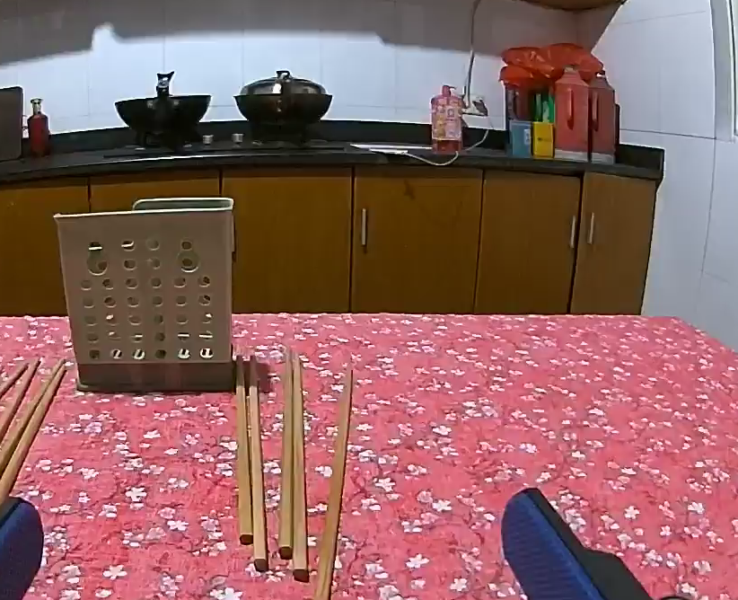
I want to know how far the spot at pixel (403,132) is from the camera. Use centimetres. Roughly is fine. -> 214
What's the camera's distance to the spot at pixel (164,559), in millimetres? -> 238
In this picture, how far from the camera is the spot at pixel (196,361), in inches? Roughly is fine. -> 16
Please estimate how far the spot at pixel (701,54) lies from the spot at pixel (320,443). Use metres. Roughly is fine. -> 1.95
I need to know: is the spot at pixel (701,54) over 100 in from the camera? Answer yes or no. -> No
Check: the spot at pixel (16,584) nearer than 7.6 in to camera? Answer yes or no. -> Yes
